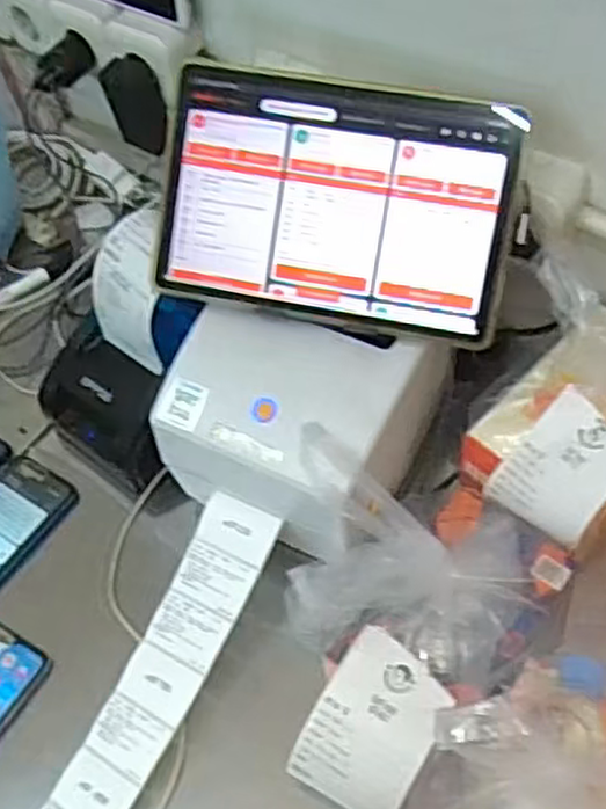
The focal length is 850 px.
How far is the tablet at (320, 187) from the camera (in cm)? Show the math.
Edges: (166, 175), (515, 230)
Physical size ≈ 25.4 cm
Size in pixels = sqrt((515 - 166)^2 + (230 - 175)^2) = 353 px
Distance = focal length * physical size / size in pixels = 850 * 25.4 / 353 = 61.2 cm
